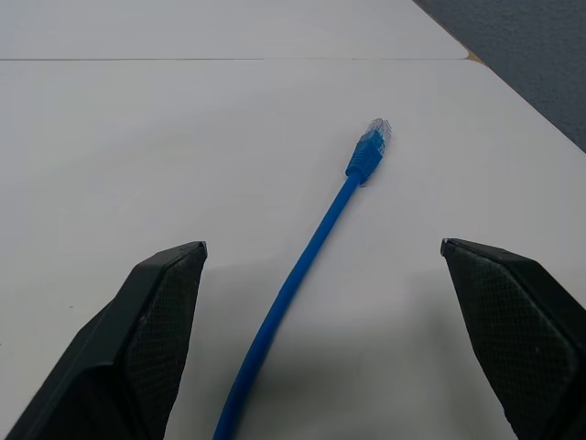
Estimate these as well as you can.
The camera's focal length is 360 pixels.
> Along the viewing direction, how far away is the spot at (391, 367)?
approx. 10.7 centimeters
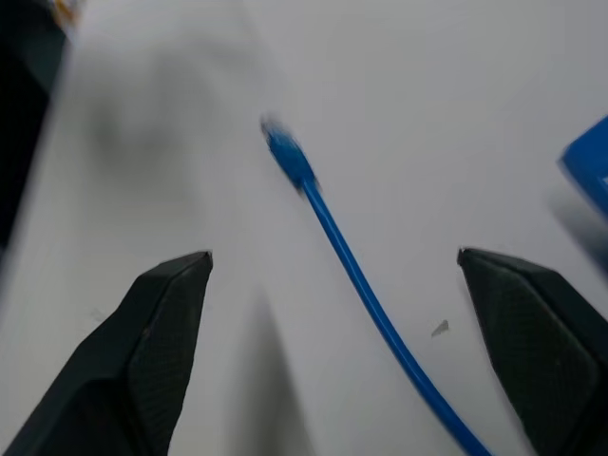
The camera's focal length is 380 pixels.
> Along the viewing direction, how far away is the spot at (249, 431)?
approx. 11.7 centimeters
